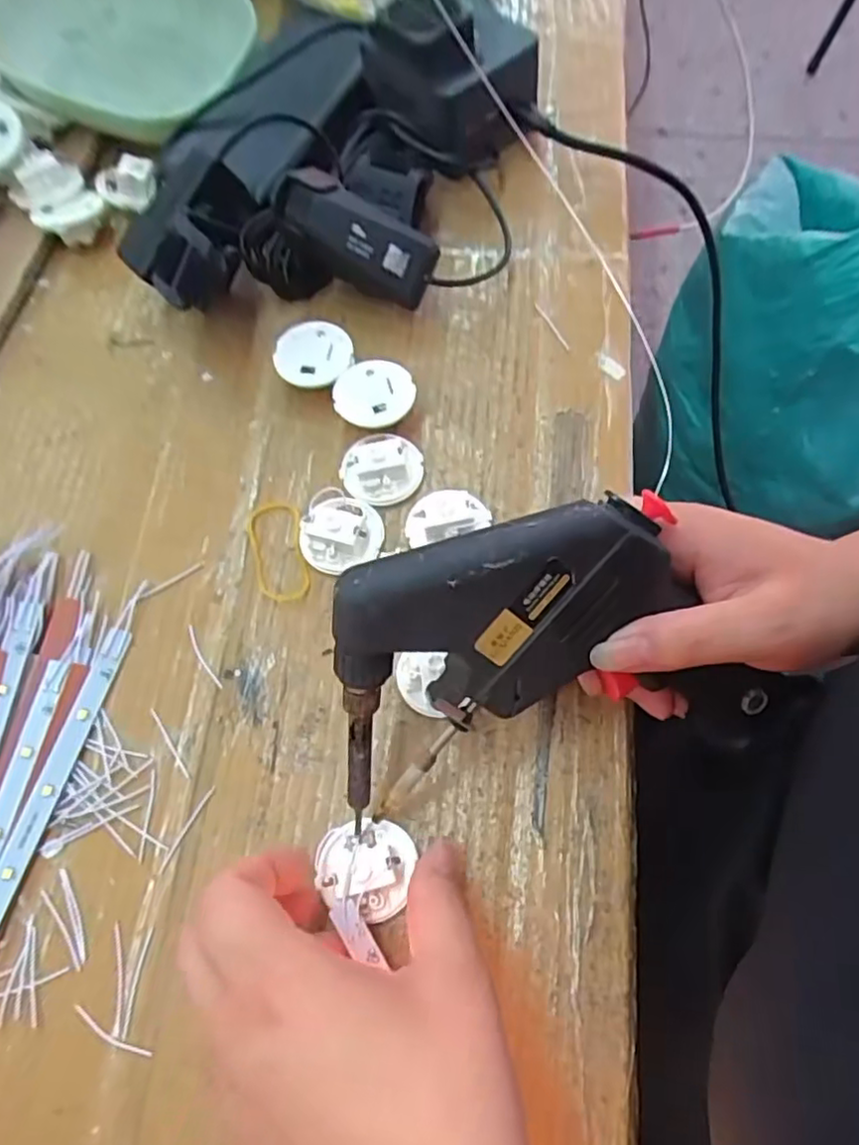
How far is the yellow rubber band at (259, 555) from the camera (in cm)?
30.7
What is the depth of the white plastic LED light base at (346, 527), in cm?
30.3
